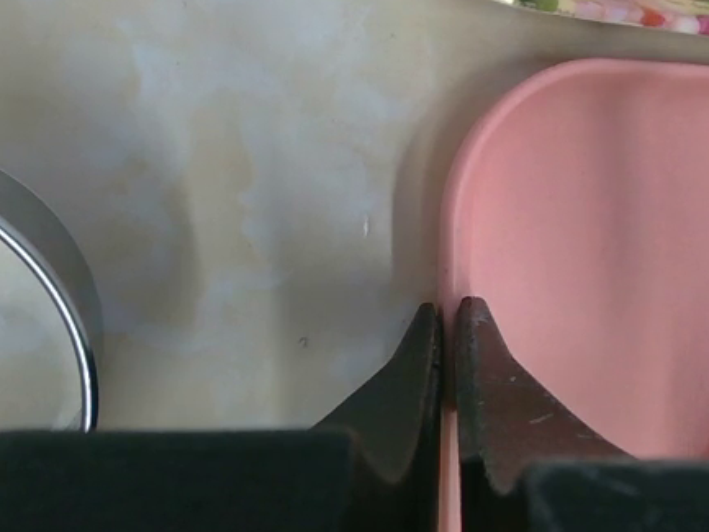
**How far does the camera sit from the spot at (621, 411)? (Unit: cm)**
Around 16.7 cm.

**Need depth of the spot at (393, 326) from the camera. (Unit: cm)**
Around 15.2 cm.

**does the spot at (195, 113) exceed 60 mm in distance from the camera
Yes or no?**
Yes.

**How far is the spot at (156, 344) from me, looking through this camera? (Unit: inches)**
Around 5.6 in.

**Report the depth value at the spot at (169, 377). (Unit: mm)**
Around 143 mm.

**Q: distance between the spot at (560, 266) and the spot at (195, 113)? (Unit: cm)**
Around 8.3 cm.

